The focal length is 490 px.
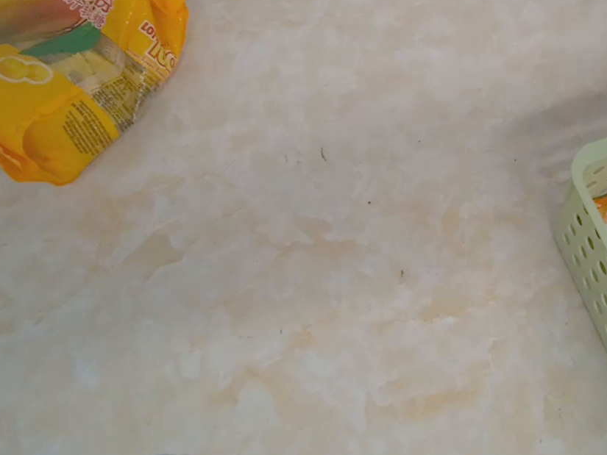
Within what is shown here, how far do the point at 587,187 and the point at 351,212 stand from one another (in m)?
0.159

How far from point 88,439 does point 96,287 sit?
0.089 meters

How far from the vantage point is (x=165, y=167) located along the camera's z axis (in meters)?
0.397

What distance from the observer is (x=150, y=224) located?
1.257 feet

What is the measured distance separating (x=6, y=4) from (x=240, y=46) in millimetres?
162

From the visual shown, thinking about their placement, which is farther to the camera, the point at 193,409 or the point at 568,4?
the point at 568,4

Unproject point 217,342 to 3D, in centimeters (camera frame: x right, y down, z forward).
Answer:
(-5.0, 6.9, 34.3)

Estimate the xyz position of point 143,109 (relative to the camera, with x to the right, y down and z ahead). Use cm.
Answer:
(-12.1, -8.9, 42.0)

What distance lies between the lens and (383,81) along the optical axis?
15.22 inches

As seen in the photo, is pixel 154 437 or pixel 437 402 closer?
pixel 437 402

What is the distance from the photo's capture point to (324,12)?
16.63 inches

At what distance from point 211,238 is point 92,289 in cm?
8.3

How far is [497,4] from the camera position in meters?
0.394

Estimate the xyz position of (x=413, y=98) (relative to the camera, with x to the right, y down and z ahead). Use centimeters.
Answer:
(9.0, -9.6, 37.6)

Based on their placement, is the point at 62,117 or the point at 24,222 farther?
the point at 24,222

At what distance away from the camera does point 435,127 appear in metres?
0.364

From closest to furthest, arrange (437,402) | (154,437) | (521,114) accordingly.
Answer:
1. (437,402)
2. (154,437)
3. (521,114)

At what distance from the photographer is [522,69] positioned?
367 mm

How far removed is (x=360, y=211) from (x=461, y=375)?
4.86 inches

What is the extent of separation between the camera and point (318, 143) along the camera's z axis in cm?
37.8

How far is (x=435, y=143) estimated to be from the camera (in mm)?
359

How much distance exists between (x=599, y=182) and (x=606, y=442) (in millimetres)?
145

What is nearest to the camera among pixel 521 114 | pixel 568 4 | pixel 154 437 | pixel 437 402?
pixel 437 402
